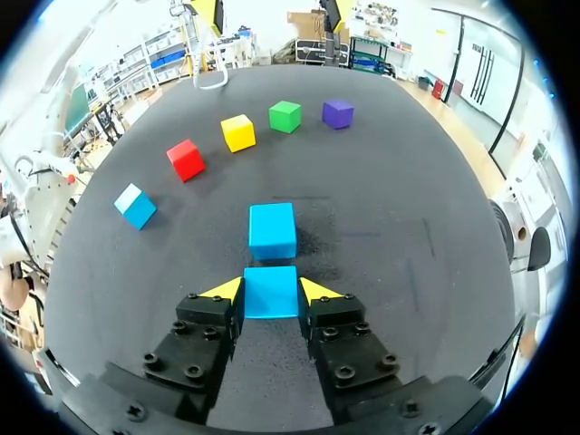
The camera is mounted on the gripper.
- the blue cube near 272,232 distance from lens: 12.1 cm
- lens-to-pixel 162,194 distance: 18.4 cm
- camera-nearest of pixel 169,240 and pixel 342,62: pixel 169,240
- depth of pixel 293,237: 11.8 cm
- pixel 144,79 depth: 286.4 cm
